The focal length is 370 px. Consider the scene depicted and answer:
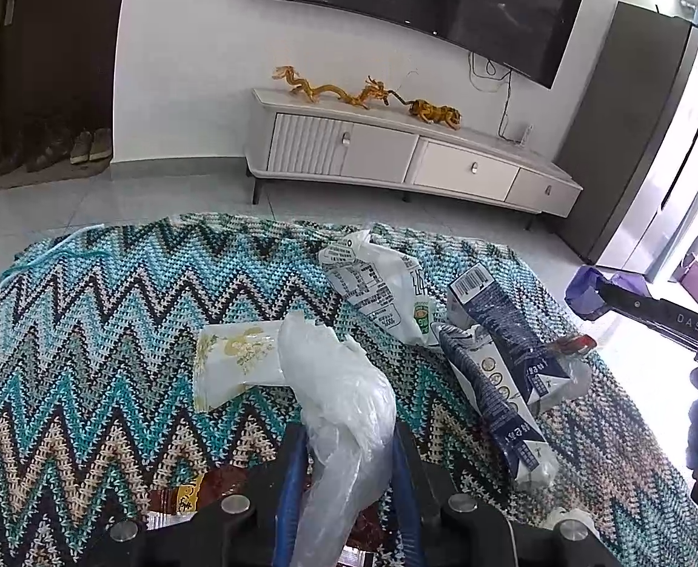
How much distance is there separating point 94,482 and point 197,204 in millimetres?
1326

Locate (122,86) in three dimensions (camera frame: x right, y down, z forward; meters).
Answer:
(-0.888, -0.831, 1.144)

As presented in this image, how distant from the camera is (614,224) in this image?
1.710 meters

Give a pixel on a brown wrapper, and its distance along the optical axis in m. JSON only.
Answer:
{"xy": [184, 499], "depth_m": 0.146}

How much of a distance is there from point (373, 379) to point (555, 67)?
2.178 metres

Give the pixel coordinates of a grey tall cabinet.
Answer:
[651, 141]

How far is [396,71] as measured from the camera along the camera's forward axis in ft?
4.805

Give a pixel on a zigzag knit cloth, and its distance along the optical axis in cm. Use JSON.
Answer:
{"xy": [80, 341], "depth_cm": 20.9}

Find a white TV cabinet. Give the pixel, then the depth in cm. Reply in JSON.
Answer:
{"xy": [402, 153], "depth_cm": 145.7}

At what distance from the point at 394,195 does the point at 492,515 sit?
1.790 m

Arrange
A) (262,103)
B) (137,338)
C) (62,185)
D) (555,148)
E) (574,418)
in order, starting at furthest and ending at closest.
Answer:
(555,148) > (62,185) > (262,103) > (574,418) > (137,338)

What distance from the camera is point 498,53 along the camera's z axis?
1.458 metres

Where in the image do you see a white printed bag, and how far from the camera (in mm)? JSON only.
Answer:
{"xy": [378, 287], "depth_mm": 295}

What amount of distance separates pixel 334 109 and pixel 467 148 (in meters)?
0.623

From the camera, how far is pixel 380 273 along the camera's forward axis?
0.949 feet

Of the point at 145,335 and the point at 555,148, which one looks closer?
the point at 145,335

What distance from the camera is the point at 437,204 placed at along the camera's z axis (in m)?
1.842

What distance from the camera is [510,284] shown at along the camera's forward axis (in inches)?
16.18

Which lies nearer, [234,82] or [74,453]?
[74,453]

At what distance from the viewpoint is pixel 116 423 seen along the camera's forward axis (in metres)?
0.174

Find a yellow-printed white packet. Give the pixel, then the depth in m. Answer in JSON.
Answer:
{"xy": [232, 359], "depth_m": 0.211}

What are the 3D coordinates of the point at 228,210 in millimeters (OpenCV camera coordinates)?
(-442, -279, 1327)

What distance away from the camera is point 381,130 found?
4.461ft
